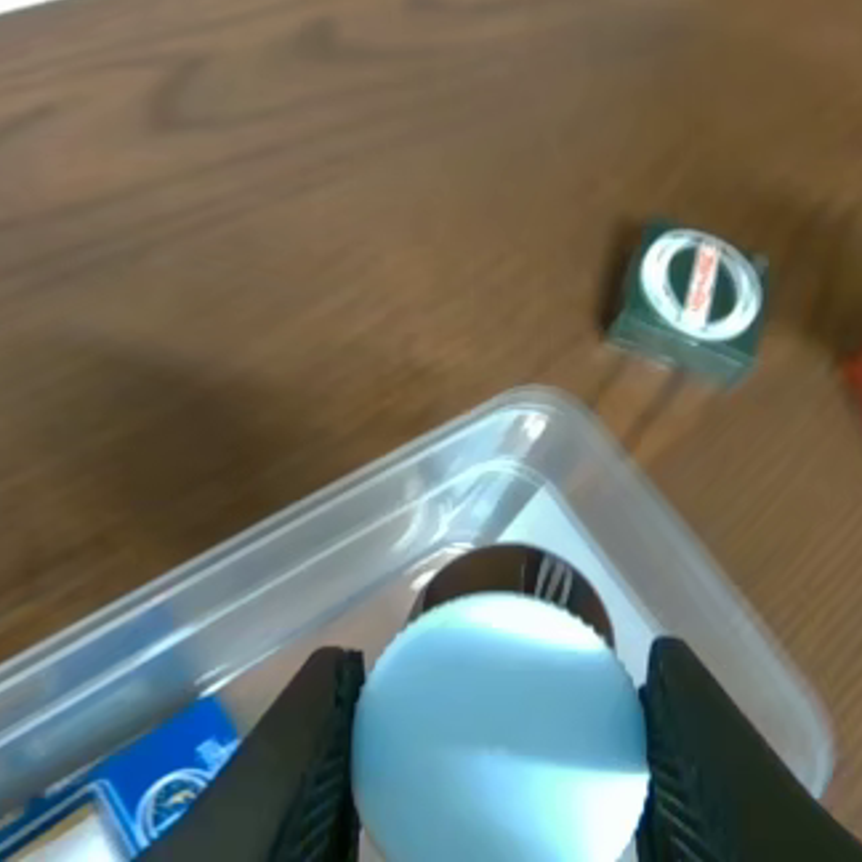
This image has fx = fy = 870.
Operator: width of the small green box? A rough figure will do.
Robot: It measures about 0.06 m.
